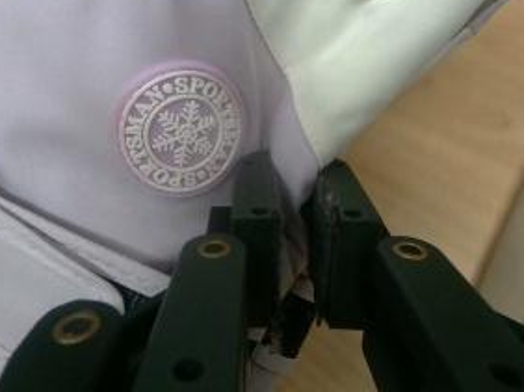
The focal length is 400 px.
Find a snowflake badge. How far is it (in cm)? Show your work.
Location: (181, 142)
Edges: (119, 130), (242, 130)
Span in the image = 242 - 119 = 123 px
True span ~ 2.6 cm
Distance from the camera = focal length * true span / span in the image = 400 * 2.6 / 123 = 8.5 cm
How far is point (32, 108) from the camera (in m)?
0.08
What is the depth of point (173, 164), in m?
0.09
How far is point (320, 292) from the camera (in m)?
0.09
